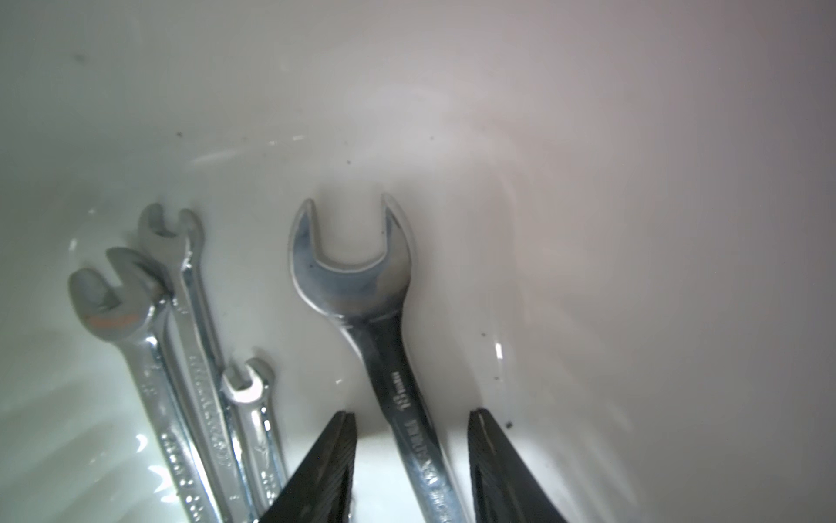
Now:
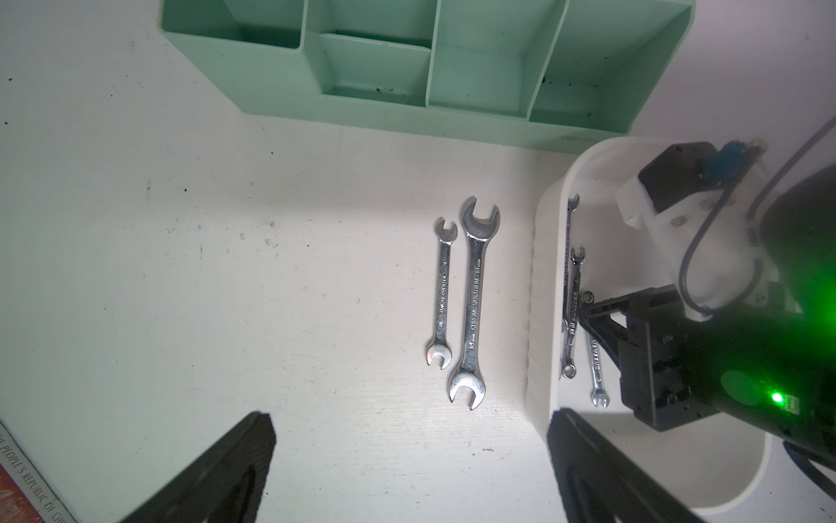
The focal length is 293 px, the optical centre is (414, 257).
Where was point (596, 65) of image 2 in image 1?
out of view
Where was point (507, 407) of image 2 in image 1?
out of view
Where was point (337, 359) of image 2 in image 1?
out of view
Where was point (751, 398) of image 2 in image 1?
moved
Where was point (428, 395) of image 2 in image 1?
out of view
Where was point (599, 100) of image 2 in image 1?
out of view
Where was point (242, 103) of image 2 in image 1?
out of view
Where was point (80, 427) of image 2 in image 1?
out of view
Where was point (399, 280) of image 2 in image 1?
out of view
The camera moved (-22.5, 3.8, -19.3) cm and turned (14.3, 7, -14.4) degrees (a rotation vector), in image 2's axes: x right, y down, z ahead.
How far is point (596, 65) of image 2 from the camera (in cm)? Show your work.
Same point in image 1: out of view, so can't triangulate
Depth by eye ~ 24.7 cm
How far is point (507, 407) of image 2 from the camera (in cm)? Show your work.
Same point in image 1: out of view, so can't triangulate
Depth by eye ~ 26.5 cm
